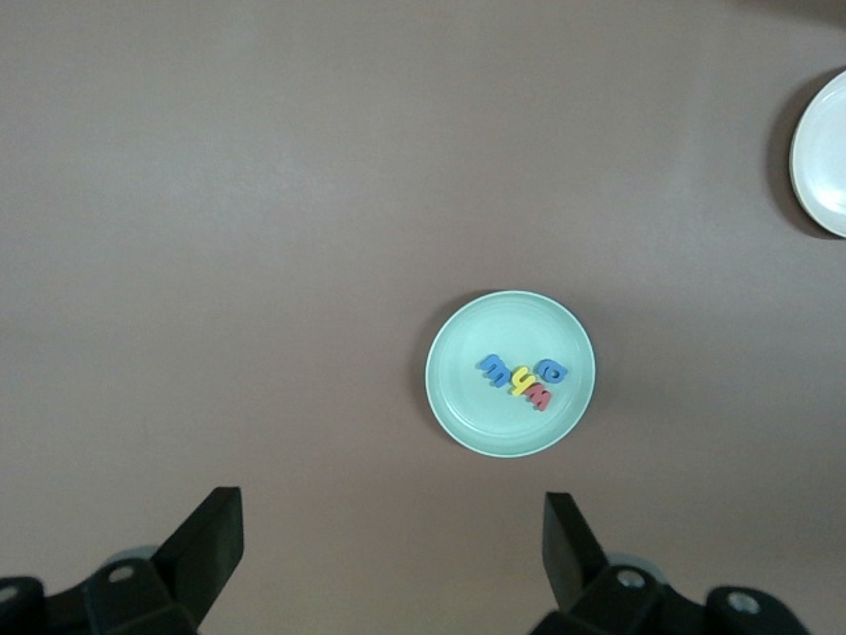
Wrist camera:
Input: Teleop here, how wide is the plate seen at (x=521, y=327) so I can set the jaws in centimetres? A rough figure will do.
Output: 20
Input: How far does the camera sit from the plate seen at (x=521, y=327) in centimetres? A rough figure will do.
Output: 61
